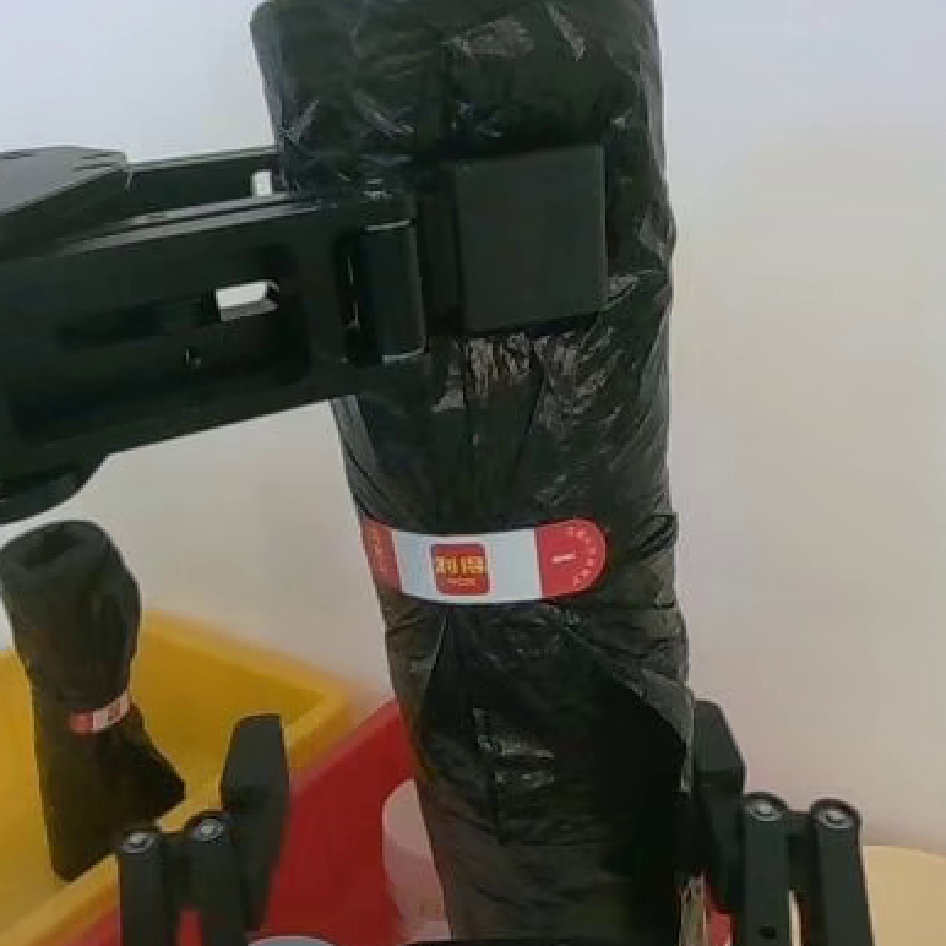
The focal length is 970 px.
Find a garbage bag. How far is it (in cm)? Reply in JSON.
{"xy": [547, 709], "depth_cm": 13.1}
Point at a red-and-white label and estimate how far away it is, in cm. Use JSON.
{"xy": [560, 557], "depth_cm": 12.0}
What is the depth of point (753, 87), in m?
0.300
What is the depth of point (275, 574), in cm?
47.6
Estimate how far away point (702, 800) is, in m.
0.148
